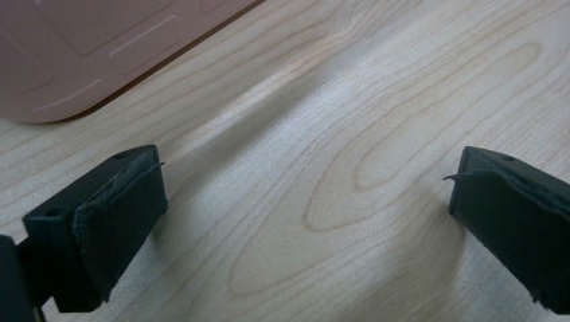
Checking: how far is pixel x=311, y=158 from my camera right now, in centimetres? ~10.5 cm
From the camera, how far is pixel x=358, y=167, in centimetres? ~10.4 cm
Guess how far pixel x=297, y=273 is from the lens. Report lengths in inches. ~3.5 in
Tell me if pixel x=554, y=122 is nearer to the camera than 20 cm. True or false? True
